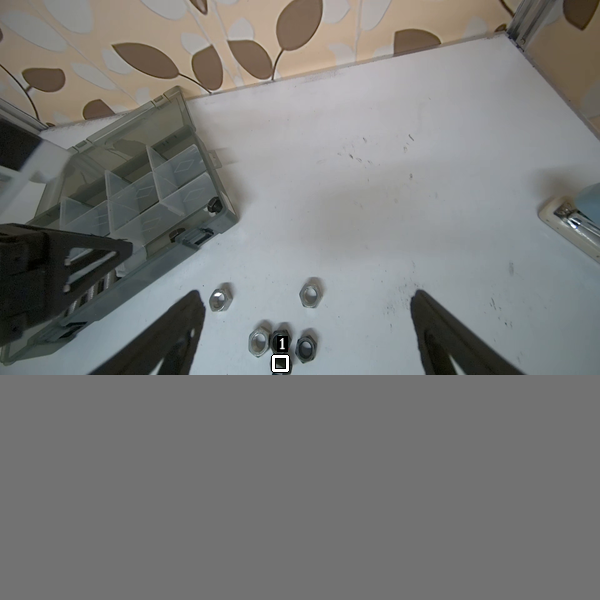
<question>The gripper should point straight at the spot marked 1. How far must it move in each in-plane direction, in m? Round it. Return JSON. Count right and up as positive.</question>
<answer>{"right_m": -0.03, "up_m": -0.17}</answer>
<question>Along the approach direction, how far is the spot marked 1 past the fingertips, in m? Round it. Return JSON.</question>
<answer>{"result_m": 0.06}</answer>
